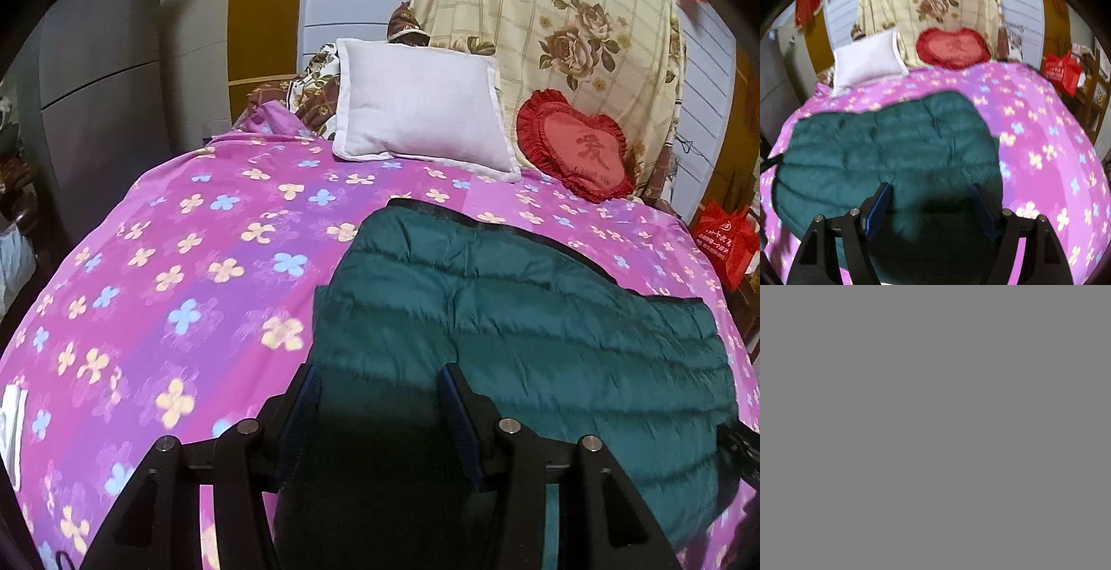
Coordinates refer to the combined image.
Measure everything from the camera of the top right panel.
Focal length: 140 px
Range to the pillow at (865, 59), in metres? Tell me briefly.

Seen from the camera, the pillow at (865, 59) lies at a depth of 0.505 metres.

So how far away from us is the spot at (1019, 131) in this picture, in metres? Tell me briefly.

In camera coordinates, the spot at (1019, 131) has a depth of 0.255 metres.

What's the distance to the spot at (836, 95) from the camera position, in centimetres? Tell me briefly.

In this image, the depth of the spot at (836, 95) is roughly 51.5 centimetres.

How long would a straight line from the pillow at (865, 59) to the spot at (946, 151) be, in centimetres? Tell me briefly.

The 3D distance between the pillow at (865, 59) and the spot at (946, 151) comes to 67.0 centimetres.

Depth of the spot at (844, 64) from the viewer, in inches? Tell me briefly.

The spot at (844, 64) lies at roughly 19.8 inches from the camera.

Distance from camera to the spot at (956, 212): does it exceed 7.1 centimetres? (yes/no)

Yes

